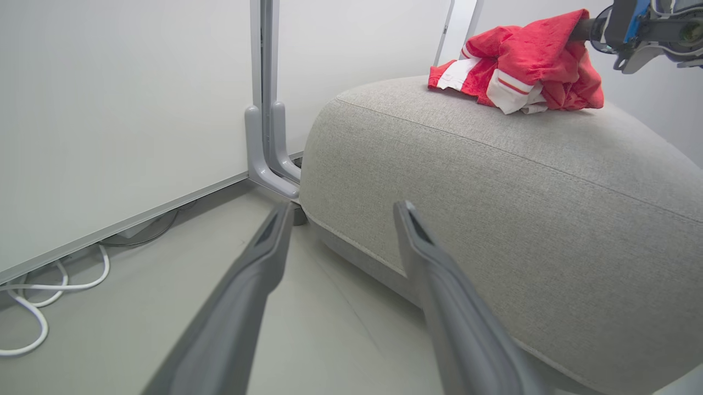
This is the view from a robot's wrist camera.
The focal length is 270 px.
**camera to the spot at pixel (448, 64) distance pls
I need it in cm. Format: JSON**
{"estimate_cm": 42.0}

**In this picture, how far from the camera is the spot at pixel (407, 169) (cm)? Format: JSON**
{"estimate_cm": 35.0}

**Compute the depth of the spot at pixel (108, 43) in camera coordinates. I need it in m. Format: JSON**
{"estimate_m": 0.367}

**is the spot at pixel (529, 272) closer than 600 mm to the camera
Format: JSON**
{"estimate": true}

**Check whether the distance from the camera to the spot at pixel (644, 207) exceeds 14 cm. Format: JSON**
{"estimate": true}

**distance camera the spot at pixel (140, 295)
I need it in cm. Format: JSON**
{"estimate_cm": 45.0}

